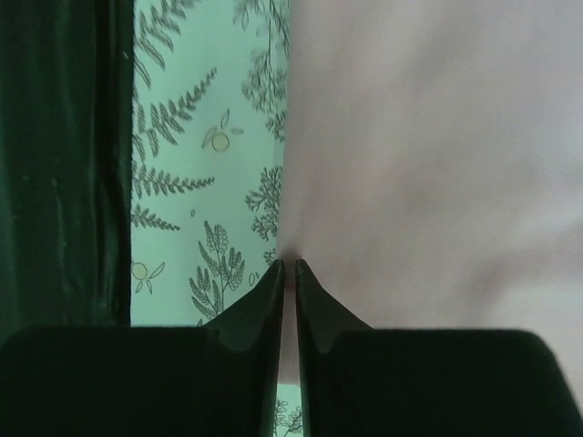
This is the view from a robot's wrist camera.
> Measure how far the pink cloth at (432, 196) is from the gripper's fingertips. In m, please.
Something like 0.065 m.
